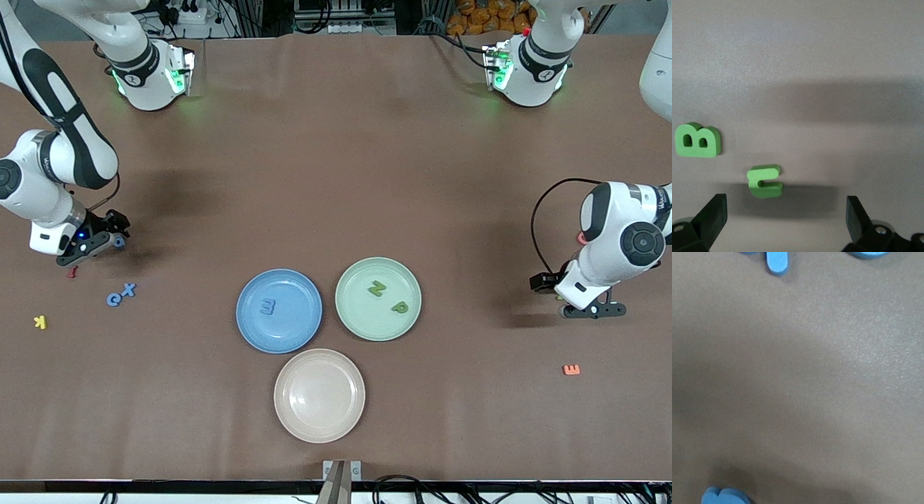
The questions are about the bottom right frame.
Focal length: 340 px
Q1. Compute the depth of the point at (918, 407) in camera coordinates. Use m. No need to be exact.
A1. About 0.16 m

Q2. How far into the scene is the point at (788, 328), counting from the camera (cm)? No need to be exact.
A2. About 15 cm

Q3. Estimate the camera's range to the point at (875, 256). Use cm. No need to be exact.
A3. About 15 cm

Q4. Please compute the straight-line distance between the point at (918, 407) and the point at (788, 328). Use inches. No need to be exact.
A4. About 3 in

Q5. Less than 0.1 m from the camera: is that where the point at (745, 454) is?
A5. No

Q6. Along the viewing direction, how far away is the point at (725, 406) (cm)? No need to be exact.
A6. About 15 cm

